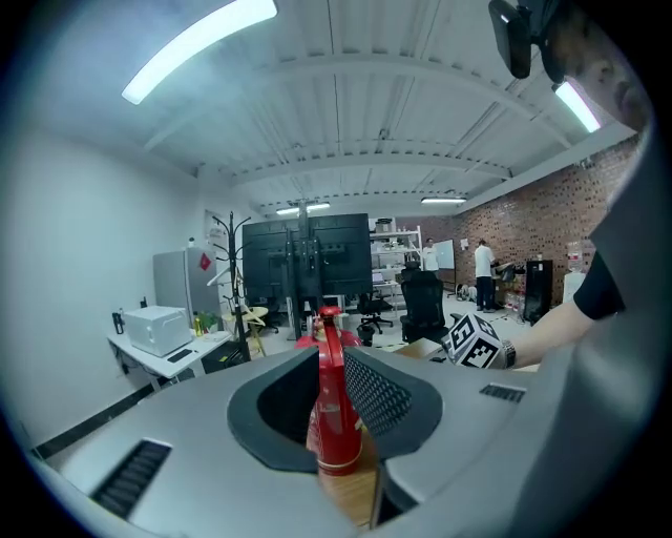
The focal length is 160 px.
| range to the point at (x=328, y=140) (feet) | 6.1 |
| less depth (the point at (x=474, y=295) vs the point at (x=356, y=289)) | point at (x=356, y=289) |
| more remote of the point at (x=217, y=139) and the point at (x=235, y=203) | point at (x=235, y=203) |
